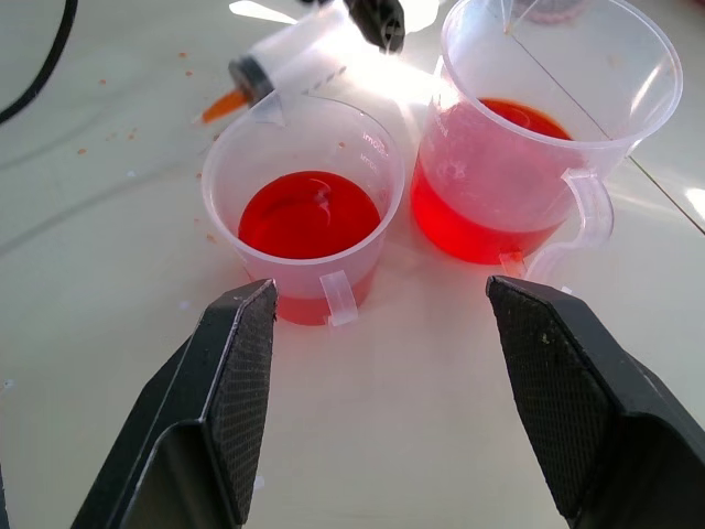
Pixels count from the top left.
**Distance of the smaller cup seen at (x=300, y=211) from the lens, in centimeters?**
20.9

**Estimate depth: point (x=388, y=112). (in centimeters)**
29.3

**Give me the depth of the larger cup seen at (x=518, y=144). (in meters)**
0.163

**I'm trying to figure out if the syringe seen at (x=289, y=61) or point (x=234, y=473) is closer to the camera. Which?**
point (x=234, y=473)

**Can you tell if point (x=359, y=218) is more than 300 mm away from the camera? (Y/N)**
N

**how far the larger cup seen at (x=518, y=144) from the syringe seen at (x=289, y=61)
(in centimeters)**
10.5

